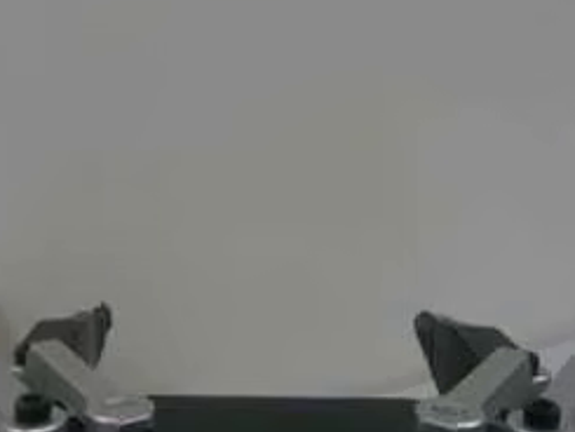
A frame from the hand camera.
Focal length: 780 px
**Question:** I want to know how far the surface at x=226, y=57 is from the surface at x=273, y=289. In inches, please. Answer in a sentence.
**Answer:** A straight line from the surface at x=226, y=57 to the surface at x=273, y=289 would be 8.1 inches long.

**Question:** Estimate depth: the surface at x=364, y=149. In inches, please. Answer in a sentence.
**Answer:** The camera is separated from the surface at x=364, y=149 by 25.5 inches.

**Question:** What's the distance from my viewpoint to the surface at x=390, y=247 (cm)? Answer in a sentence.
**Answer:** In camera coordinates, the surface at x=390, y=247 has a depth of 66.8 centimeters.

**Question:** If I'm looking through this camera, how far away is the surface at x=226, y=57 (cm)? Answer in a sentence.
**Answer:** The distance between the lens and the surface at x=226, y=57 is 63.2 centimeters.

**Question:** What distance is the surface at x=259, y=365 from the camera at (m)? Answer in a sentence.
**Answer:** Relative to the camera, the surface at x=259, y=365 sits at a depth of 0.705 meters.

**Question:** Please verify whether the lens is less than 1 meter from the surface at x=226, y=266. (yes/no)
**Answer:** yes

